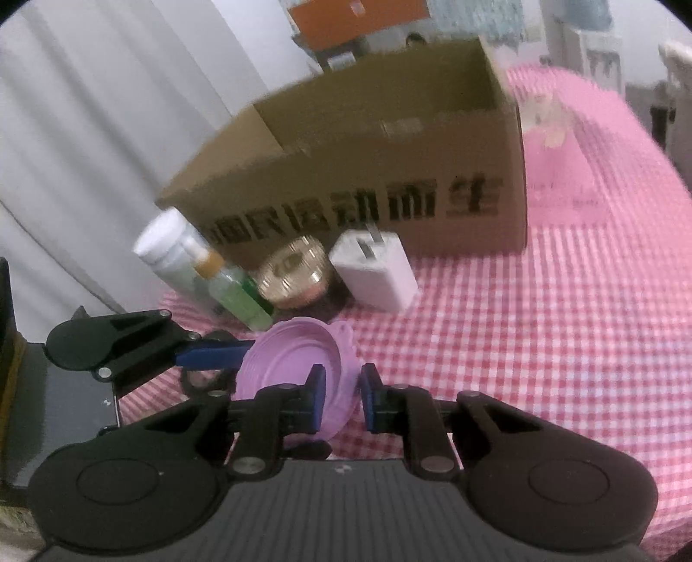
Input: In which direction, left or right, would the white bottle at [167, 247] travel across the frame if it were taken away from the middle?
Output: left
Input: If the camera pans right, does the white bottle at [167, 247] leave the frame earlier or later than whatever is at the centre right now?
Output: earlier
